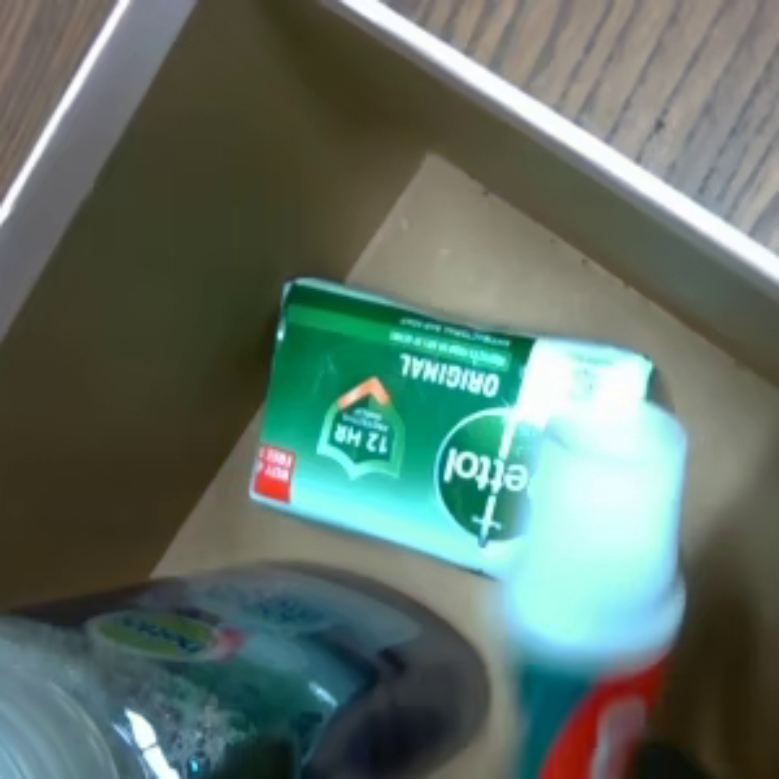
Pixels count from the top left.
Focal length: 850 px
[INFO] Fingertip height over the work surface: 0.114 metres.
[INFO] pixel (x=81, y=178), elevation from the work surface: 0.095 metres.
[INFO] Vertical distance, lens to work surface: 0.204 metres.
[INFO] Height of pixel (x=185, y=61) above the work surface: 0.091 metres.
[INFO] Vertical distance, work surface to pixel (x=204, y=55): 0.088 metres.
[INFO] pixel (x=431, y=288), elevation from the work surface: 0.000 metres.
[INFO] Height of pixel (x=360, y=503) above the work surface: 0.030 metres.
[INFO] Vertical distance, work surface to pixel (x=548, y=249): 0.000 metres.
